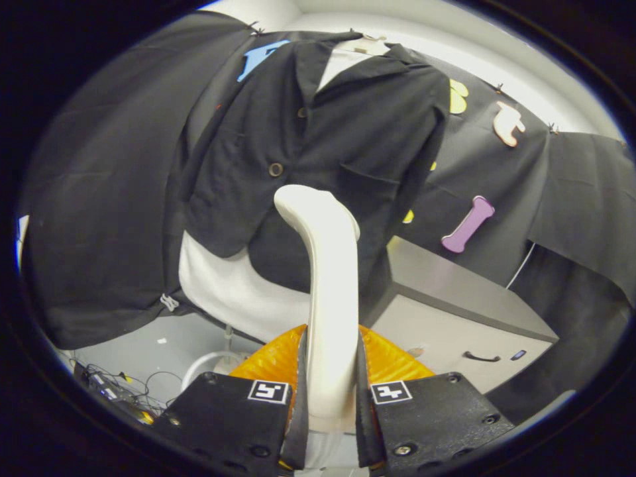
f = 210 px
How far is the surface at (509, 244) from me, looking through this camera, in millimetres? 716 mm
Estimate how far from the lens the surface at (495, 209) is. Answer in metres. 0.702 m
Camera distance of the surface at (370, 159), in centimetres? 29.6 cm
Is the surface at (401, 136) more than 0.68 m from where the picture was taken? no
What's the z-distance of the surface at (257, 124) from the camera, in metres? 0.306 m
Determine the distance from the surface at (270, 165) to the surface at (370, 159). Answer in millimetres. 154 mm
